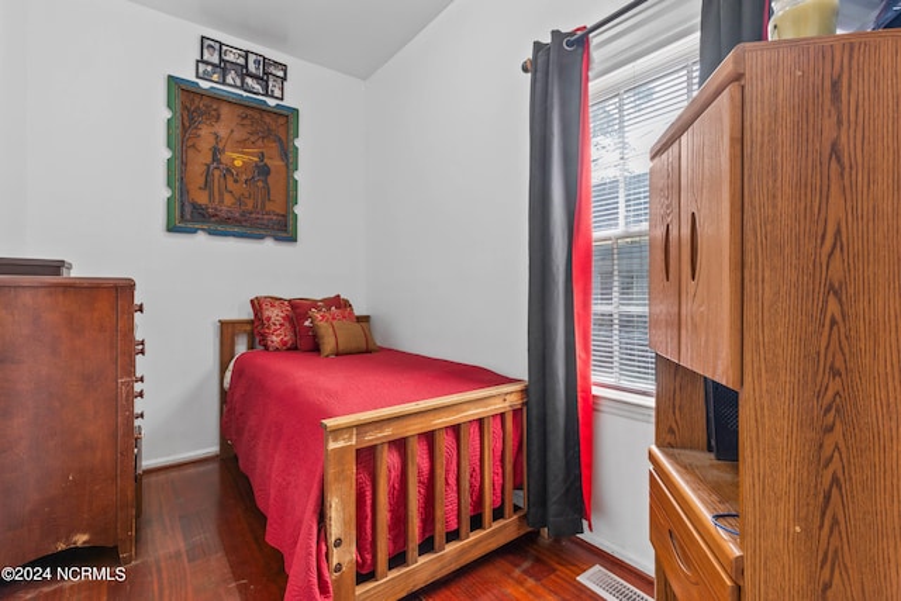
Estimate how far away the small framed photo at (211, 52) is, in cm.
272.3
